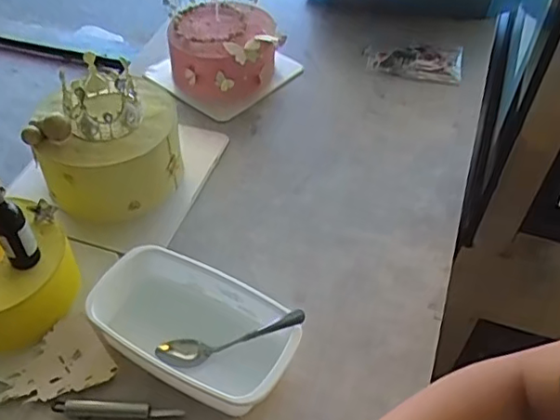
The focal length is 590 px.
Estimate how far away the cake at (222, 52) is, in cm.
97.0
